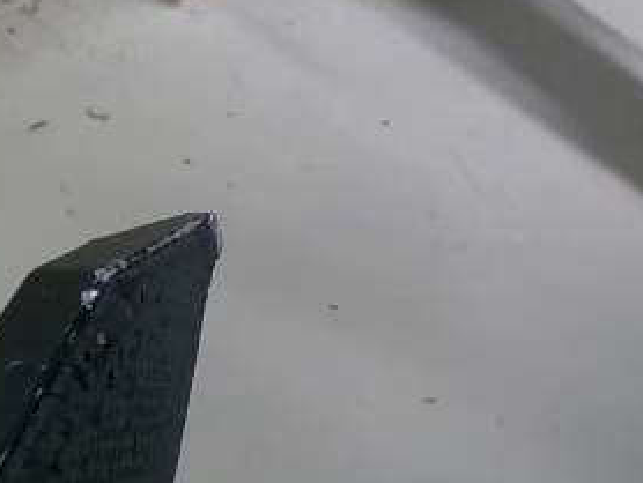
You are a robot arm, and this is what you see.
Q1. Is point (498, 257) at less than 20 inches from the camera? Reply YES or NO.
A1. YES.

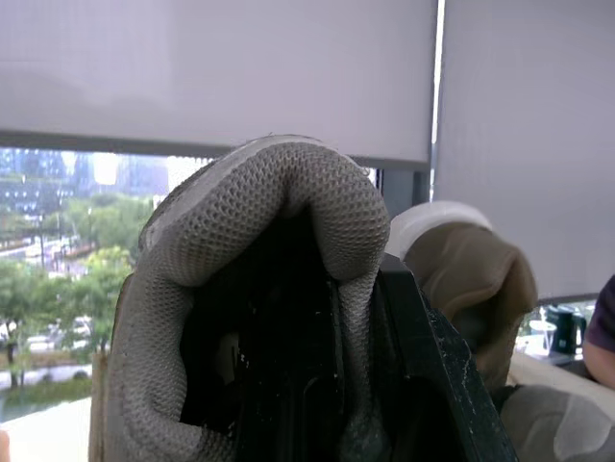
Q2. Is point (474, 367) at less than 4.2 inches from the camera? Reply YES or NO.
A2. YES.

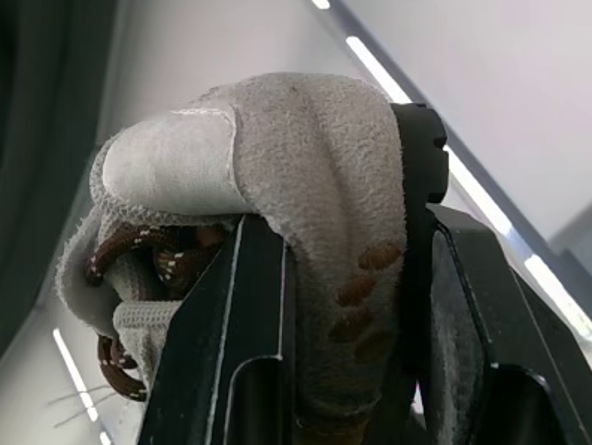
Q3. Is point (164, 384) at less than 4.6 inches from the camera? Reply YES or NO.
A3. YES.

